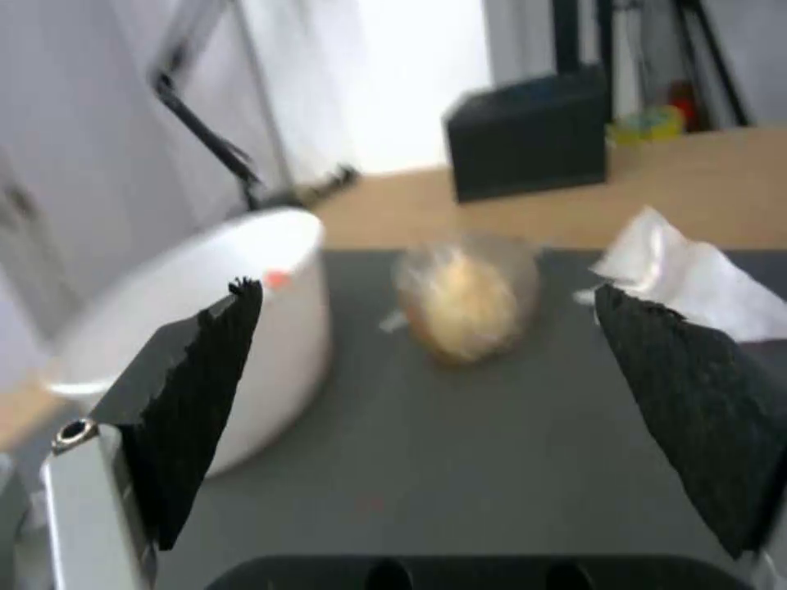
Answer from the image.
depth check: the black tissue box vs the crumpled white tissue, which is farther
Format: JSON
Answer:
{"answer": "black tissue box"}
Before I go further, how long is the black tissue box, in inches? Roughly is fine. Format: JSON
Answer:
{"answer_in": 8}
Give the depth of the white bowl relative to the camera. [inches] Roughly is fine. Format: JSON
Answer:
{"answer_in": 12}
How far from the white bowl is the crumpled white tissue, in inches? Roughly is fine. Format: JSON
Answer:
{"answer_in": 12}
